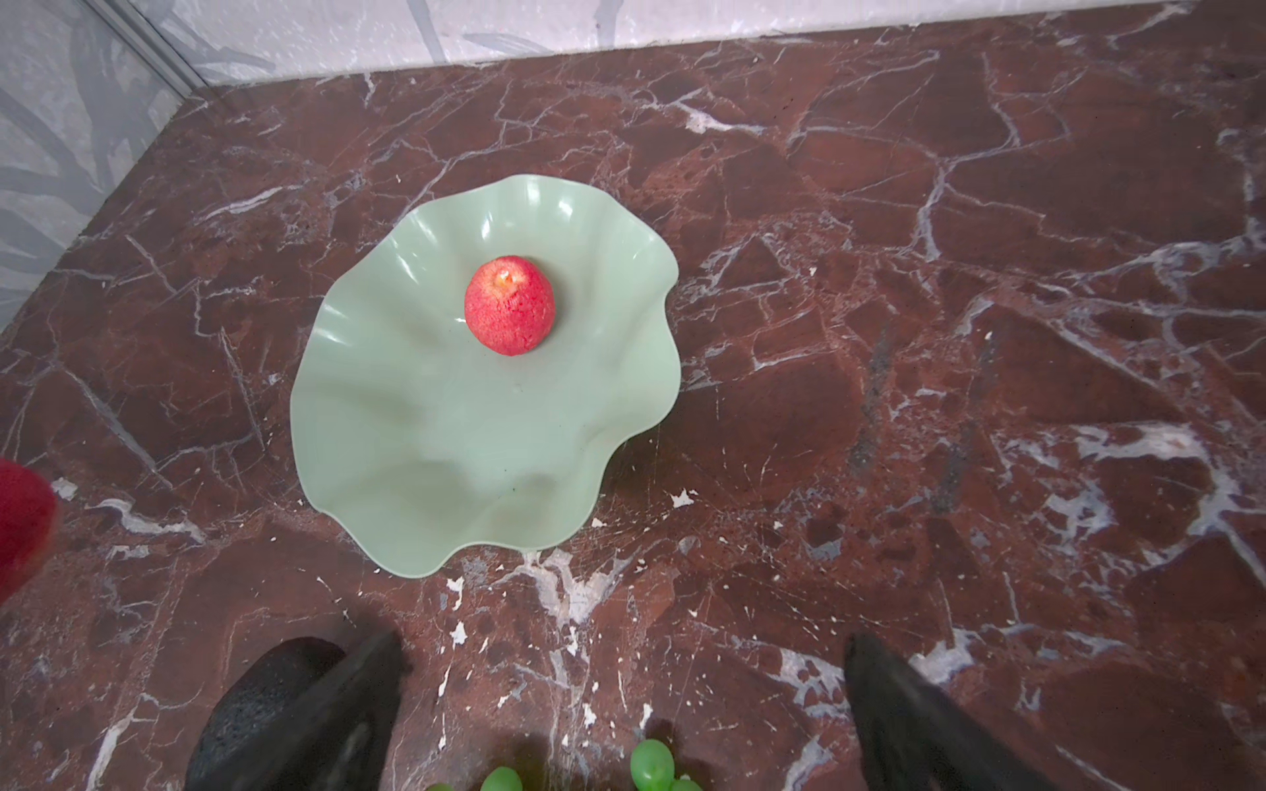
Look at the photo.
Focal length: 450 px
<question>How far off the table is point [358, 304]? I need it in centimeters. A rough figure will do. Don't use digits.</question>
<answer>Six centimetres.</answer>
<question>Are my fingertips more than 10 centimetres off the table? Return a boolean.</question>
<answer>True.</answer>
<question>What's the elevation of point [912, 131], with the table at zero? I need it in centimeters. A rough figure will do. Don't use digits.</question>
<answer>Zero centimetres.</answer>
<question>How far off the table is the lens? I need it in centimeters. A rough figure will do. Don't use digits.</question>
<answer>Twenty-six centimetres.</answer>
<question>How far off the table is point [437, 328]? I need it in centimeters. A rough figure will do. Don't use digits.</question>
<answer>Two centimetres.</answer>
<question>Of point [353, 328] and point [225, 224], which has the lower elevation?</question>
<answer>Point [225, 224].</answer>
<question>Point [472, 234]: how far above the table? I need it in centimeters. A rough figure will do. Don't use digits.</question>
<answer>Five centimetres.</answer>
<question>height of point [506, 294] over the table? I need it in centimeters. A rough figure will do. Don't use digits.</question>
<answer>Five centimetres.</answer>
